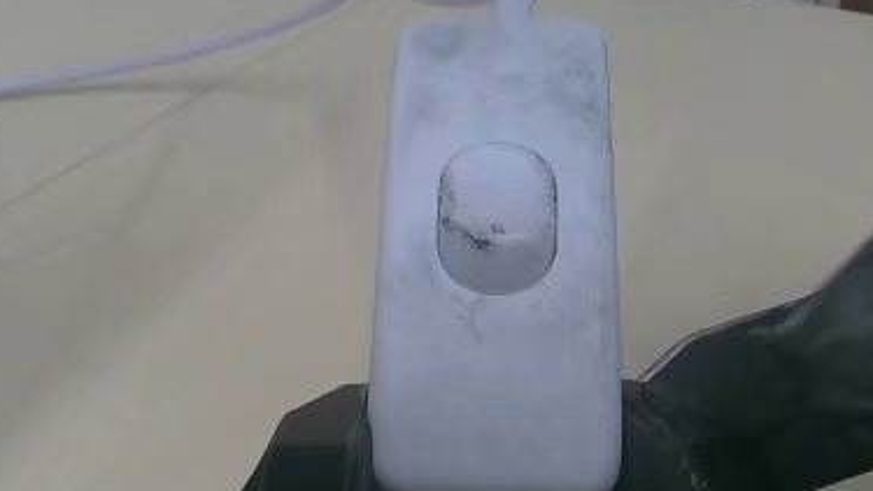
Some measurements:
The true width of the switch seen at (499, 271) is 0.011 metres.
